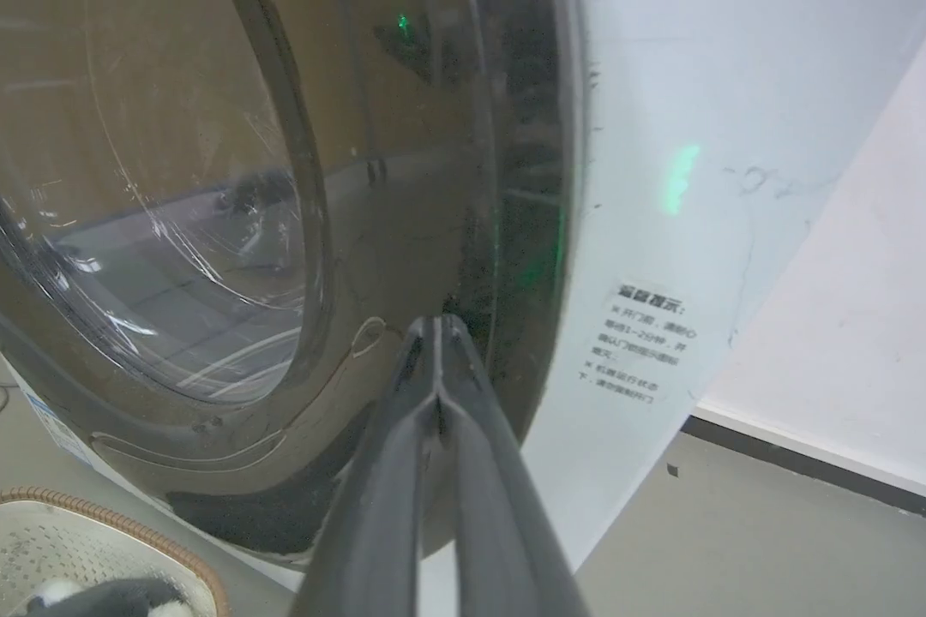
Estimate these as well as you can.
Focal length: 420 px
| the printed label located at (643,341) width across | 3.4 cm |
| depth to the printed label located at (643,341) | 16.6 cm |
